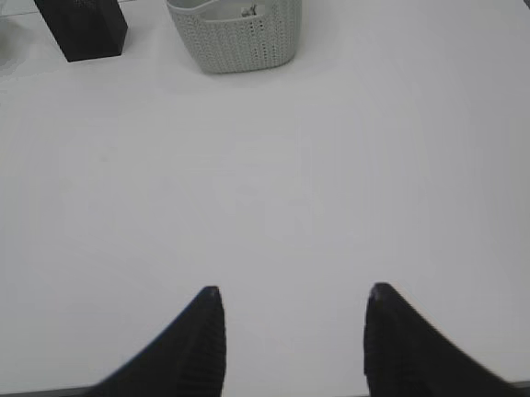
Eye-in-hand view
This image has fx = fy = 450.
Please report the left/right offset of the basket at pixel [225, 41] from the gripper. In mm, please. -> left 65 mm
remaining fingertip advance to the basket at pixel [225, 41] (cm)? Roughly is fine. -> 44 cm
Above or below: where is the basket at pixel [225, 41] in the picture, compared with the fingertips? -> above
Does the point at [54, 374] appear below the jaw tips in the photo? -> yes
